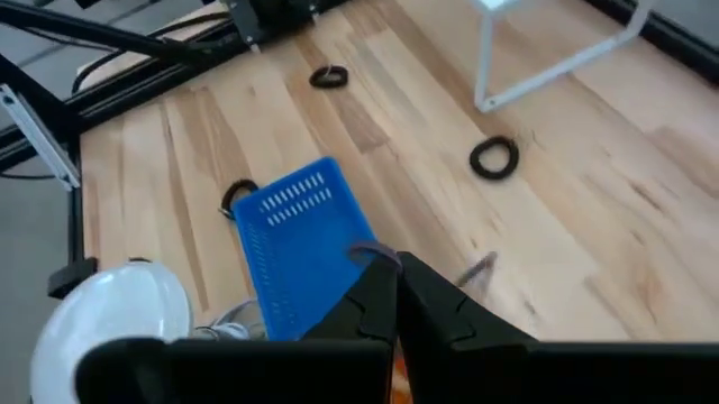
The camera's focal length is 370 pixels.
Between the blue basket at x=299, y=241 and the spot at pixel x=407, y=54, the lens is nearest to the blue basket at x=299, y=241.
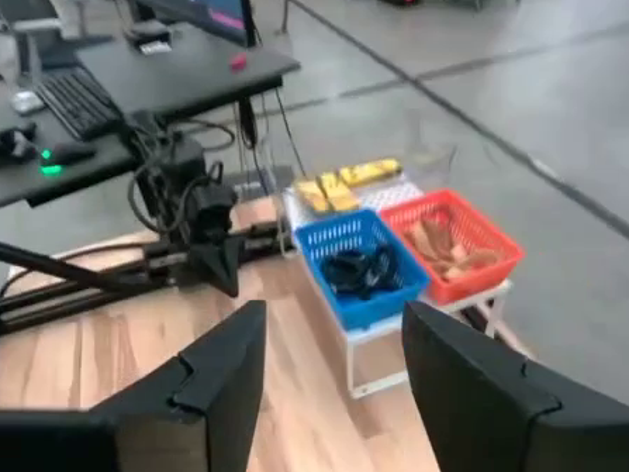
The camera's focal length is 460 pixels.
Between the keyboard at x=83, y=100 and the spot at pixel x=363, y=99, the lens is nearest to the keyboard at x=83, y=100.
